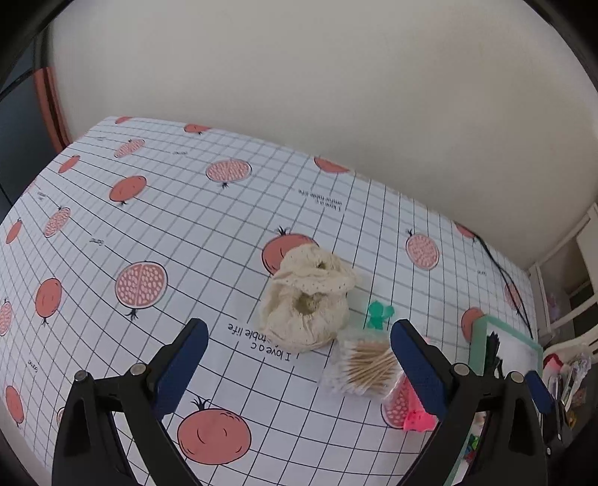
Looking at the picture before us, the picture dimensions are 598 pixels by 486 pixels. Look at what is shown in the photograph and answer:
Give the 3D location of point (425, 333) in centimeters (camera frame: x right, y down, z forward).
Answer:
(15.6, 9.4, 23.9)

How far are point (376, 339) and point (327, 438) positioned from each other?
0.108 meters

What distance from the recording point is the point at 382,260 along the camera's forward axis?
0.938 ft

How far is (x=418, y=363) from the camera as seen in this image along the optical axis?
7.8cm

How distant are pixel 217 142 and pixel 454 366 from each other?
1.467 feet

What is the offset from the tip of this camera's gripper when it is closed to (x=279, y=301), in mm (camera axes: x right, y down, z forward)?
(-17, 7, 83)

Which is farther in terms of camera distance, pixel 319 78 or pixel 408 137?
pixel 408 137

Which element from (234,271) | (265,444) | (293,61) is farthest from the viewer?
(293,61)

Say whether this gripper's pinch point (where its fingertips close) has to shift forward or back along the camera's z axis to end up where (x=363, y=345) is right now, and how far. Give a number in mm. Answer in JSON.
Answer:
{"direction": "forward", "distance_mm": 57}

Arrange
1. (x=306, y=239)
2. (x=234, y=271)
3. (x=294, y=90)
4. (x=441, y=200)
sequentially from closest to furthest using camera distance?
(x=234, y=271) < (x=306, y=239) < (x=294, y=90) < (x=441, y=200)

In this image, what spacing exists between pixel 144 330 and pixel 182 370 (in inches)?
6.34

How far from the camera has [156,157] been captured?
328mm

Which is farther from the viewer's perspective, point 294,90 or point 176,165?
point 294,90

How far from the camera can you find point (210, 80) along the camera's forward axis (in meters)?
0.374

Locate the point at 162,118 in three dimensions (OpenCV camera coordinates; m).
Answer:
(-0.387, -0.395, 0.487)

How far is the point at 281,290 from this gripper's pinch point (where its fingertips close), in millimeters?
88

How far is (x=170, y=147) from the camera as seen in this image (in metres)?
0.349

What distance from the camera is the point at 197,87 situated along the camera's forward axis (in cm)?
39.4

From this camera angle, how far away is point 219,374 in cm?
18.5

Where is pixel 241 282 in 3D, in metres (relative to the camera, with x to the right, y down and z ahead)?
(-0.060, 0.027, 0.239)

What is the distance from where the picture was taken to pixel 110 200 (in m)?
0.265

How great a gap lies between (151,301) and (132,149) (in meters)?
0.345

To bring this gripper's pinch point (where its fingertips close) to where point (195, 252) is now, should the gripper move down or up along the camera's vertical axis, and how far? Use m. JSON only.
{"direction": "up", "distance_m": 0.039}

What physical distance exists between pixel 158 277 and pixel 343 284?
0.198m

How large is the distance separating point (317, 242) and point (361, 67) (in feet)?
1.049

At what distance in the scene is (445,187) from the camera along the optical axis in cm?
39.7

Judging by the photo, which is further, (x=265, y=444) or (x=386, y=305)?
(x=386, y=305)
